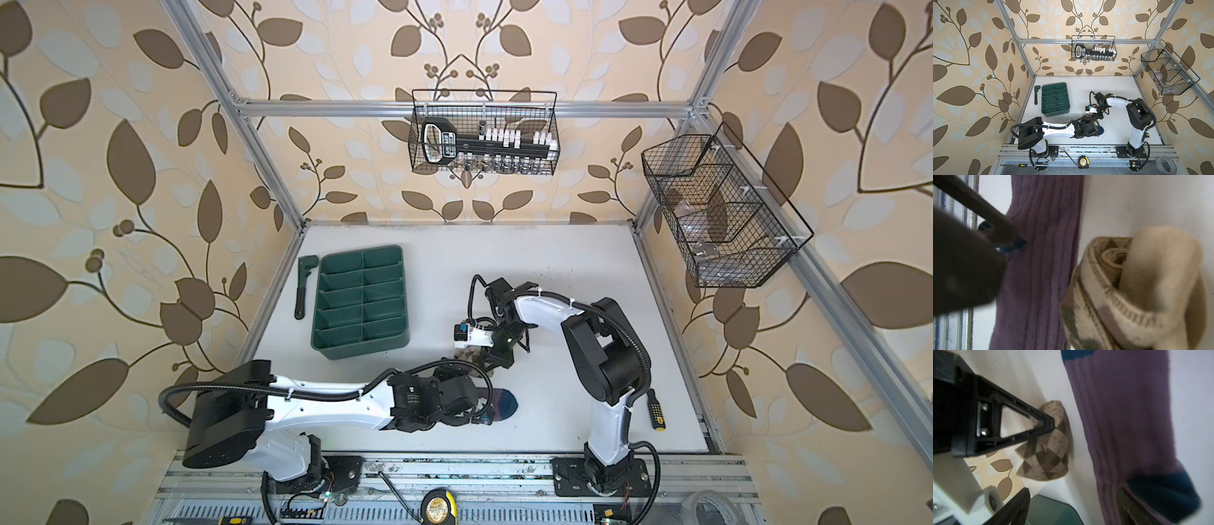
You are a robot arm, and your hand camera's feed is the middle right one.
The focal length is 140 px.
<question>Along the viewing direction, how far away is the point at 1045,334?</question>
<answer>0.129 metres from the camera.</answer>
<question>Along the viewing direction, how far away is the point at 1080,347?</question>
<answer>0.073 metres from the camera.</answer>
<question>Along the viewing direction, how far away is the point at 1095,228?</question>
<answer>0.121 metres from the camera.</answer>
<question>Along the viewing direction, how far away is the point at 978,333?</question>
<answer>0.191 metres from the camera.</answer>
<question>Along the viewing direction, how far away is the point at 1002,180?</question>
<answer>0.180 metres from the camera.</answer>
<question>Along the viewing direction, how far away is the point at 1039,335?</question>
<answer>0.133 metres from the camera.</answer>
